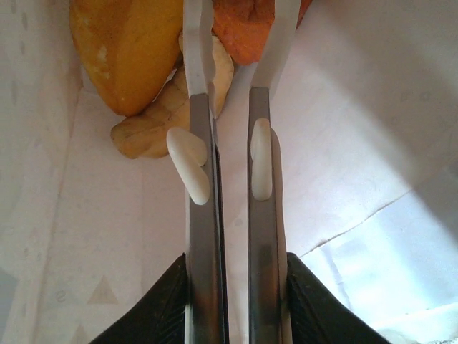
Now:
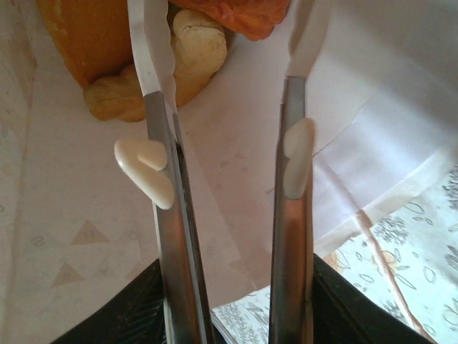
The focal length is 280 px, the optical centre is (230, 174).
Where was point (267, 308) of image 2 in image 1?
hidden
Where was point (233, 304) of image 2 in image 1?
hidden
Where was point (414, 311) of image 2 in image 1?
out of view
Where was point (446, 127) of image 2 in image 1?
out of view
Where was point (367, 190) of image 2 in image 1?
[413, 219]
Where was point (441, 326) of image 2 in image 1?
out of view
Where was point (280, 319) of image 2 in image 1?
on the gripper
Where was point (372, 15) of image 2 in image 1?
[419, 50]
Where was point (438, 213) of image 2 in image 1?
out of view
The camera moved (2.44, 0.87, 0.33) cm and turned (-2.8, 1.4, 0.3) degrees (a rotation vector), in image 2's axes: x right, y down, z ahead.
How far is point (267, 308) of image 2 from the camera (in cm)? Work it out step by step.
Match in image 1: hidden, so can't triangulate
Depth ≈ 25.6 cm
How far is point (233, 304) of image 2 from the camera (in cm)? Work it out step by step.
Match in image 1: hidden, so can't triangulate
Depth ≈ 29.3 cm
